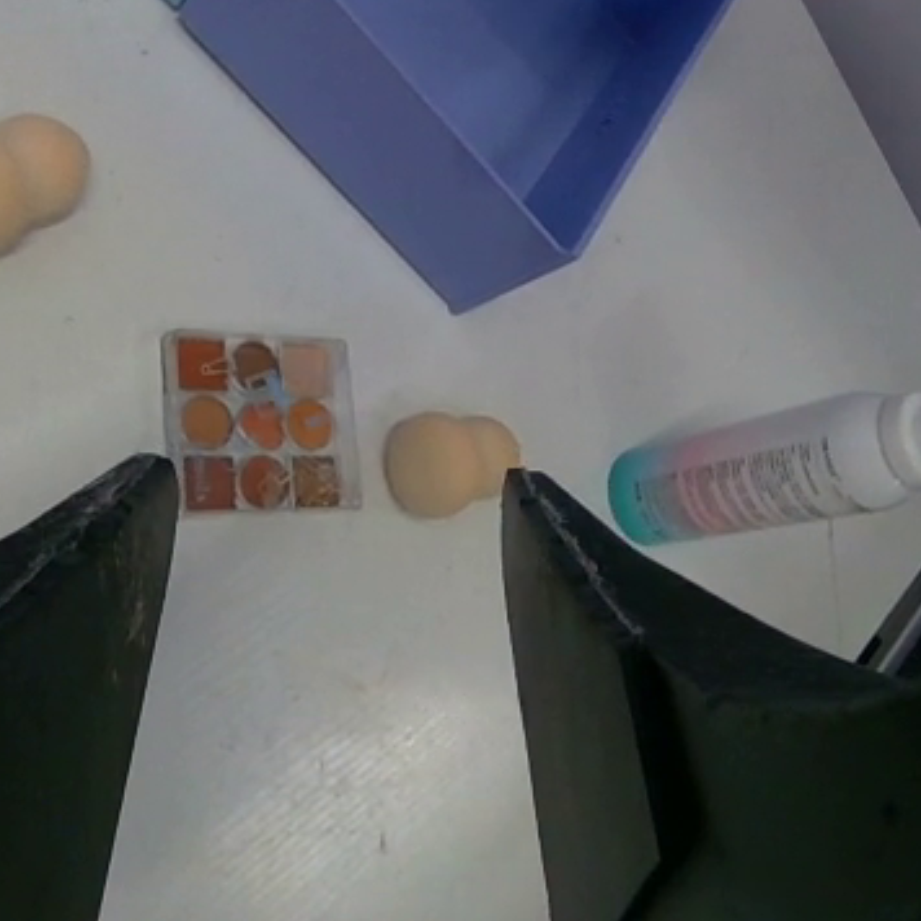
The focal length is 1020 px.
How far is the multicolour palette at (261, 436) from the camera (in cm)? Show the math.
Physical size ≈ 6.4 cm
Endpoints: (261, 335), (261, 510)
Apparent size = 510 − 335 = 175 px
Depth = focal length × physical size / apparent size = 1020 × 6.4 / 175 = 37.3 cm
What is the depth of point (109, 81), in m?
0.373
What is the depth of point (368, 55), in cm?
35.5
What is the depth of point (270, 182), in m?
0.400
